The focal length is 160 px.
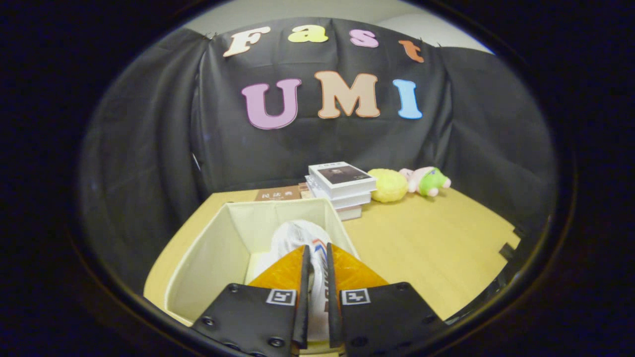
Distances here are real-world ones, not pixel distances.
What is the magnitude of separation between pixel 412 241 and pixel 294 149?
67.0 centimetres

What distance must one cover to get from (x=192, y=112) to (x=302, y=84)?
22.88 inches

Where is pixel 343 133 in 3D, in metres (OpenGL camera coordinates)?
(0.119, 0.294, -0.774)

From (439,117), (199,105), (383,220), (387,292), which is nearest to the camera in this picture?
(387,292)

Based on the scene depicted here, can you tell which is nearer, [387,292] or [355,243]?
[387,292]

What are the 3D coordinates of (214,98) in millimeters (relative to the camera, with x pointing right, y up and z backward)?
(-523, 490, -562)

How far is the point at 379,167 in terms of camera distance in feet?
2.856

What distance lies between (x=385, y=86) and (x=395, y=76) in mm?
126

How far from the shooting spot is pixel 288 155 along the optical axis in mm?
781

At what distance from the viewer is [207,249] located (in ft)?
0.552

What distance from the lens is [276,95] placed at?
642mm

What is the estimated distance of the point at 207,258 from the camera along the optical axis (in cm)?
16.1

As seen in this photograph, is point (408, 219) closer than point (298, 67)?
Yes

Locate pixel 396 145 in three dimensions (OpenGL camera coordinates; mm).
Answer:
(434, 254, -824)

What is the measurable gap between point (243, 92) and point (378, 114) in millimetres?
695

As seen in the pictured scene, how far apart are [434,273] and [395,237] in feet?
0.527

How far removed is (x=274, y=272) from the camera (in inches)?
3.59

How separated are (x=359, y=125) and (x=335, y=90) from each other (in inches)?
9.61

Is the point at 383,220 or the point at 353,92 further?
the point at 353,92

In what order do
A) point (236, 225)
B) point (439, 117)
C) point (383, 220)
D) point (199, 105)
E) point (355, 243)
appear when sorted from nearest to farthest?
point (236, 225) < point (355, 243) < point (383, 220) < point (199, 105) < point (439, 117)

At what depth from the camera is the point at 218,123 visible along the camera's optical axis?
0.634 m

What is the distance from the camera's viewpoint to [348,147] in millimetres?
808

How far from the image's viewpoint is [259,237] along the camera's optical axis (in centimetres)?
29.2
